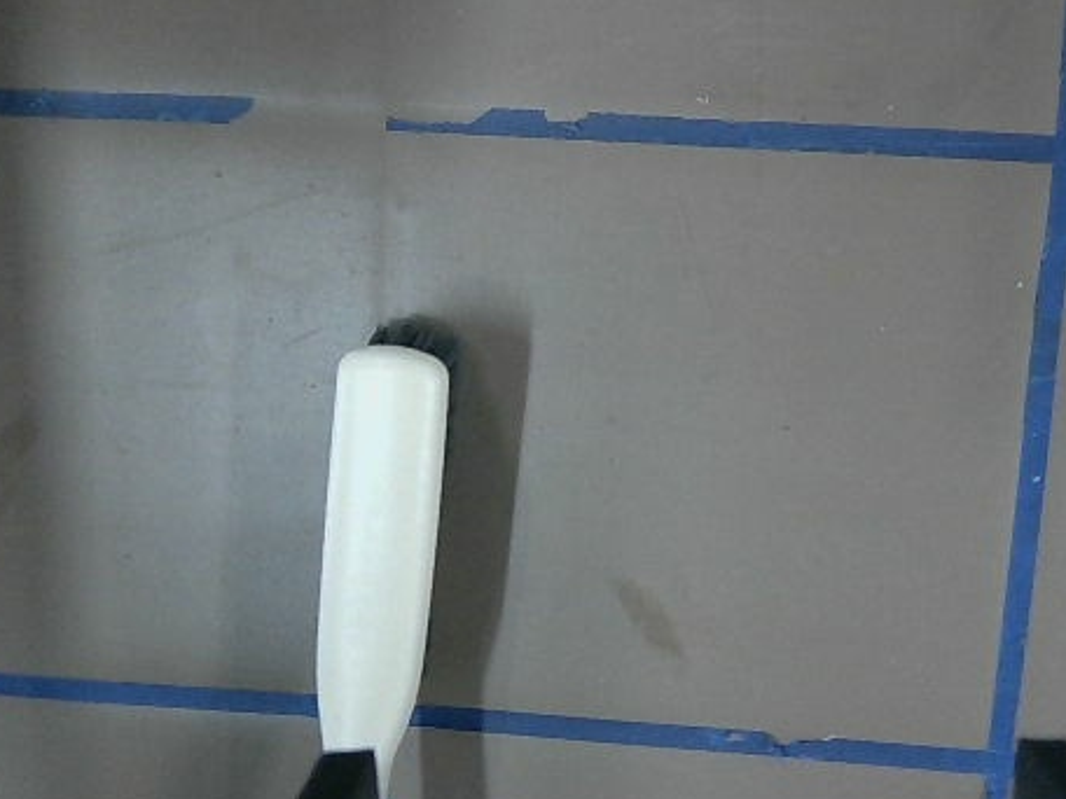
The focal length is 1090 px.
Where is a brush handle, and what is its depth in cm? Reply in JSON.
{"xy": [393, 388], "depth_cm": 36.2}
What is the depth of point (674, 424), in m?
0.42
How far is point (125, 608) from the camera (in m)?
0.44
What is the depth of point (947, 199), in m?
0.40
